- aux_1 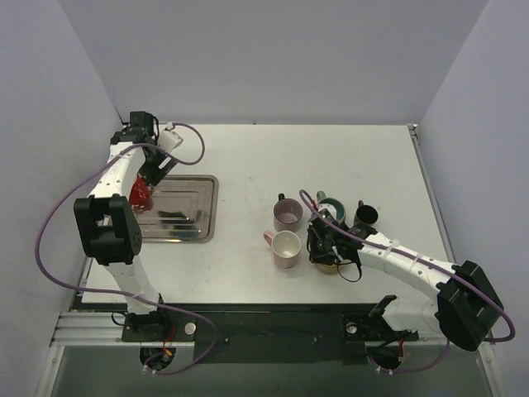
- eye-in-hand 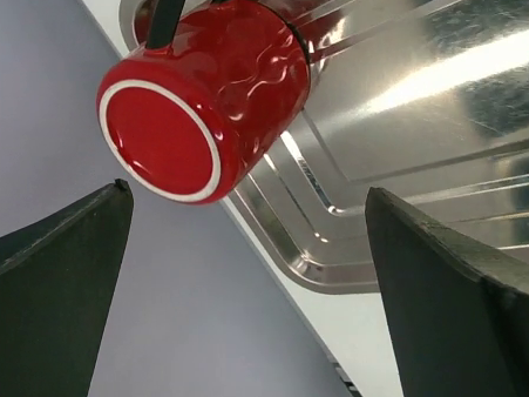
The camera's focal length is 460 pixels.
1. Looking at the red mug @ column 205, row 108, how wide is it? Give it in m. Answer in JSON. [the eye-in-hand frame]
{"estimate_m": 0.077}
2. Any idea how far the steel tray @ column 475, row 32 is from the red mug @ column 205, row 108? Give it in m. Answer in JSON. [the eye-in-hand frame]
{"estimate_m": 0.130}
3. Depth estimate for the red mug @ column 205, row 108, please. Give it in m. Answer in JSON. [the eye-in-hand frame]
{"estimate_m": 0.196}
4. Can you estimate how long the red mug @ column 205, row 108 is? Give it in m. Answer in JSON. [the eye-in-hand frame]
{"estimate_m": 0.112}
